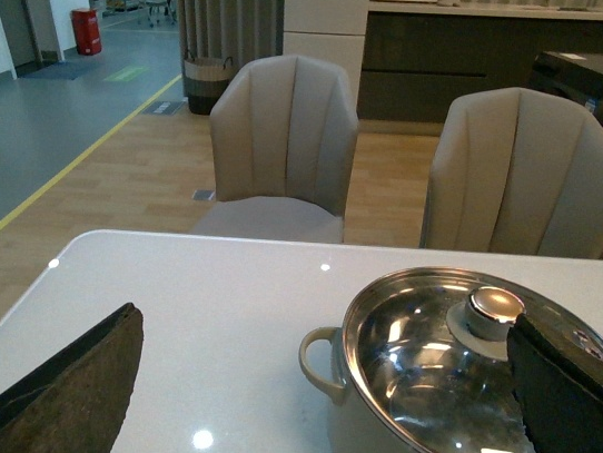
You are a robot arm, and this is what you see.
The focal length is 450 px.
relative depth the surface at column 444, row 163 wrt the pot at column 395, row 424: 79 cm
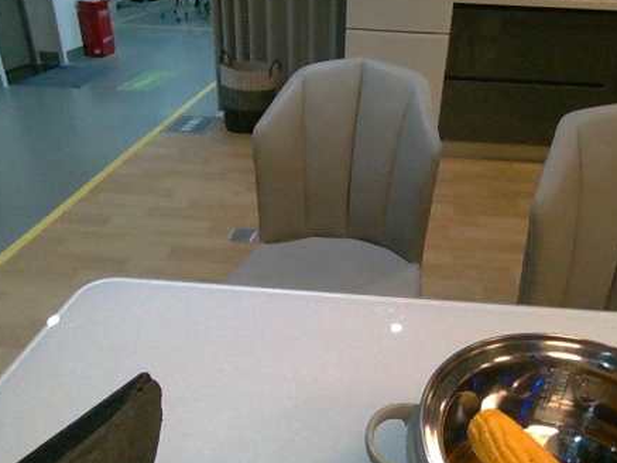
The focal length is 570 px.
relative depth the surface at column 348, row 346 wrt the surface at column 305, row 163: -87 cm
